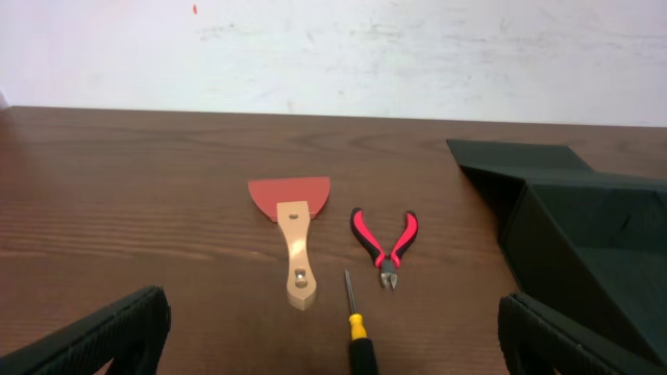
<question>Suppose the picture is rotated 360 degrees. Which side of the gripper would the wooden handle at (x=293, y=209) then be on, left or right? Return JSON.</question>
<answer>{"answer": "left"}</answer>
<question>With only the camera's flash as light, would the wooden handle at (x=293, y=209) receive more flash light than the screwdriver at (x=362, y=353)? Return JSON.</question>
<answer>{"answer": "no"}</answer>
